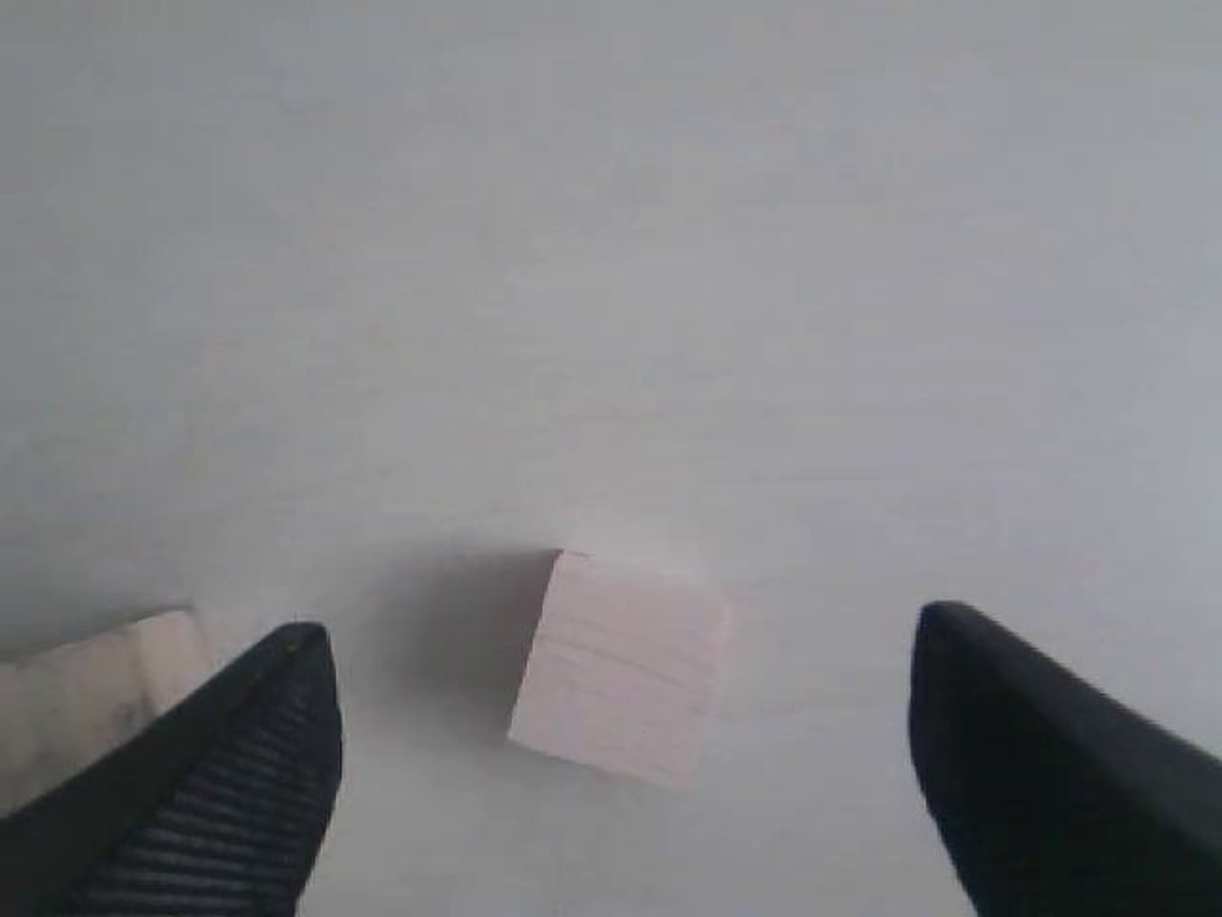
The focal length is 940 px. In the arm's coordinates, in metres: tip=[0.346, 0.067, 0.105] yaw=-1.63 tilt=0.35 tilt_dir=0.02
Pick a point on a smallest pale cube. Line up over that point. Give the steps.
Smallest pale cube: at (631, 644)
Going straight down, the gripper lands at: (619, 574)
Error right in the image ≈ 0.003 m
Error up in the image ≈ -0.014 m
Image right, in the arm's axes = (cos(yaw), sin(yaw)) = (cos(-1.63), sin(-1.63)) = (-0.059, -0.998)
Image up, in the arm's axes = (-sin(yaw), cos(yaw)) = (0.998, -0.059)
Move = error right × image right + error up × image up = 0.003 × (-0.059, -0.998) + (-0.014) × (0.998, -0.059) = (-0.014, -0.002) m
New position = tip + move = (0.346, 0.067) + (-0.014, -0.002) = (0.332, 0.065) m
Length of the move = √((-0.014)² + (-0.002)²) = 0.014 m
Lined up before the move (within 0.02 m)? 0.014 < 0.02, so yes
